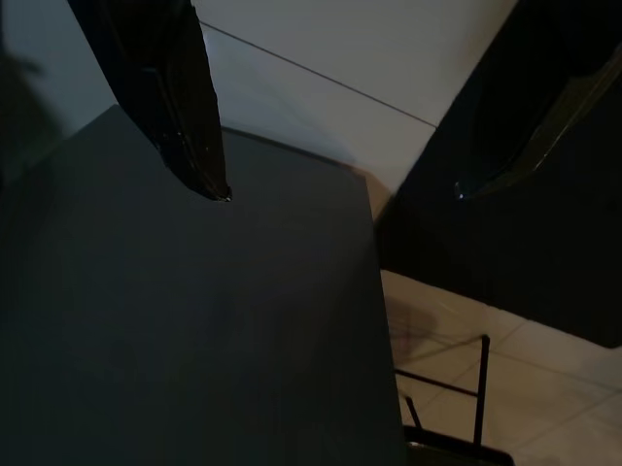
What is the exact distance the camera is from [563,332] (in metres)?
0.946

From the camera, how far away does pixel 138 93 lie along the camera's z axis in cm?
7.1

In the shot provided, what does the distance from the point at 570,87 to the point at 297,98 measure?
609 millimetres

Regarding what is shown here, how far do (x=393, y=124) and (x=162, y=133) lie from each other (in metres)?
0.636

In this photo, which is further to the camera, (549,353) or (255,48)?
(549,353)

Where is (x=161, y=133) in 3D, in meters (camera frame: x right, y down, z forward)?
(-0.031, -0.022, 0.078)

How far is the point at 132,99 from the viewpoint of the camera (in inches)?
2.83

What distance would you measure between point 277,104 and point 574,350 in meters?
0.961

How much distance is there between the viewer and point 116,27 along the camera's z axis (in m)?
0.061

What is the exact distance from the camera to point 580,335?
3.121ft

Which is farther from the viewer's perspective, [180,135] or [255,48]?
[255,48]

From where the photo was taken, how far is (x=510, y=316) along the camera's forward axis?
0.919m

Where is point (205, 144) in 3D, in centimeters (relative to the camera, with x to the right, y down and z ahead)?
(-2.5, -2.3, 9.1)

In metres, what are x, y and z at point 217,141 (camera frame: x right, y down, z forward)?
(-0.025, -0.026, 0.103)

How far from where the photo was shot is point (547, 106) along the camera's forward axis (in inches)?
2.81

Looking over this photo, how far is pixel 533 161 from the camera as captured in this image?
0.083 meters

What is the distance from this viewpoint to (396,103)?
0.642 meters

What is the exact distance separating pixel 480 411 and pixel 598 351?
379mm

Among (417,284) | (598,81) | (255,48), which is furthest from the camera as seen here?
(417,284)

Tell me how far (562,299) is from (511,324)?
0.412 ft

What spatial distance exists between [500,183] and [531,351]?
1.083 metres

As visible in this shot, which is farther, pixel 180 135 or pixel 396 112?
pixel 396 112

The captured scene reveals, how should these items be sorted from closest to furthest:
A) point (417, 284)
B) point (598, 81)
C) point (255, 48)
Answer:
point (598, 81) → point (255, 48) → point (417, 284)
